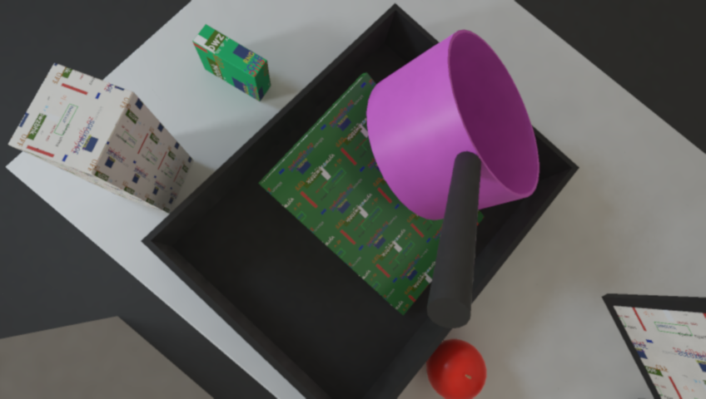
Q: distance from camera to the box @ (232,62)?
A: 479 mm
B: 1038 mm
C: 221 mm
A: A: 479 mm
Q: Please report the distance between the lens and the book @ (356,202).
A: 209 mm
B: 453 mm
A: B: 453 mm
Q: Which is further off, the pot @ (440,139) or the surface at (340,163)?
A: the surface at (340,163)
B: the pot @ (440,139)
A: A: the surface at (340,163)
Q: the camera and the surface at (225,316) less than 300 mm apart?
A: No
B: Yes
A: A: No
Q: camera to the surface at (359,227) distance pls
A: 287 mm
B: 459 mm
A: B: 459 mm
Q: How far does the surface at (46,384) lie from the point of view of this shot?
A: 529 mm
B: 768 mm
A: B: 768 mm
